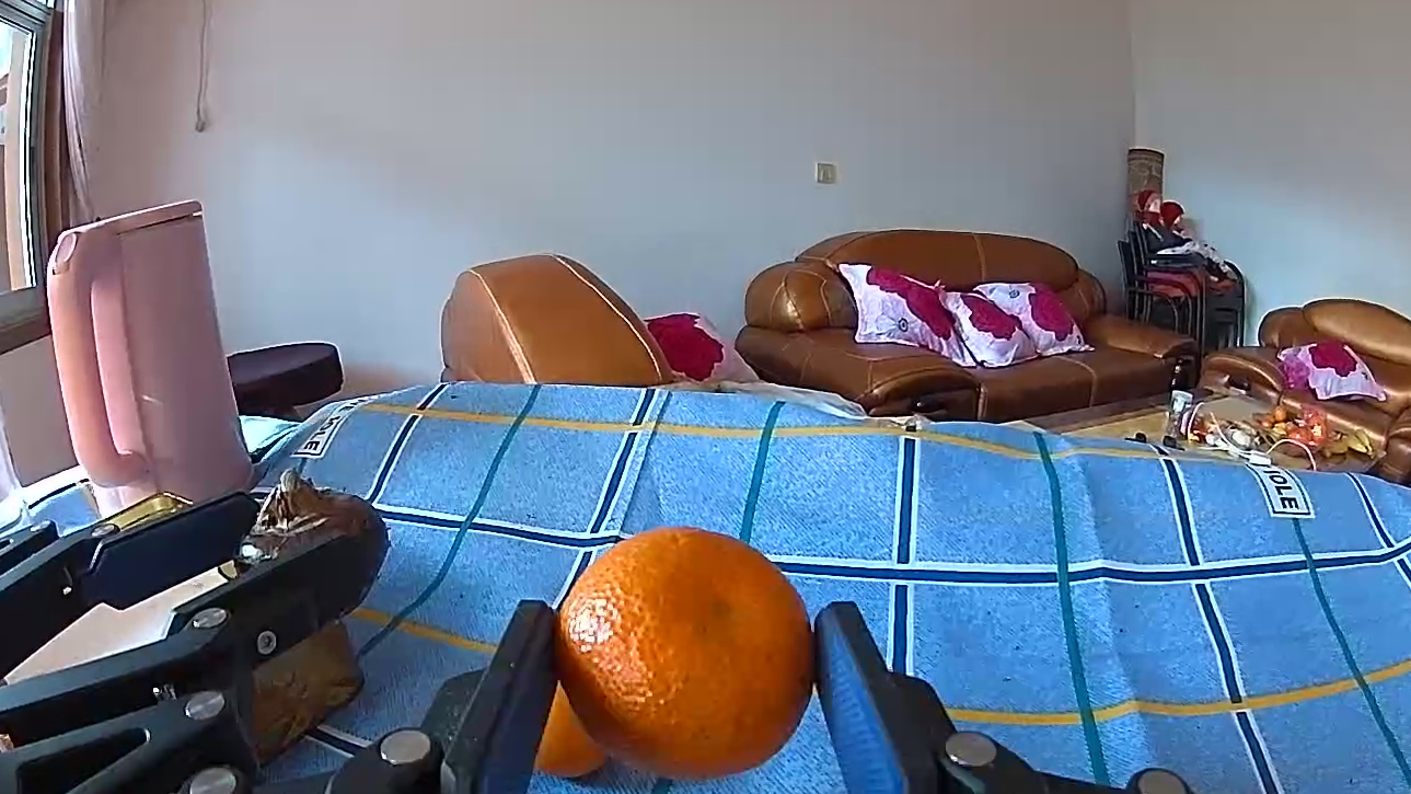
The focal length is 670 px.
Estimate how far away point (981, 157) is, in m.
2.957
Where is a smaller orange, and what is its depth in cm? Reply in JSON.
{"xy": [567, 750], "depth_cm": 20.0}
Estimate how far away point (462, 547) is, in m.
0.346
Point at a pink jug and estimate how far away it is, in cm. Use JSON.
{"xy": [148, 394], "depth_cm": 33.5}
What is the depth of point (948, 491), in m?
0.309
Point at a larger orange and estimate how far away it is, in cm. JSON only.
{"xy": [683, 631], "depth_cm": 10.3}
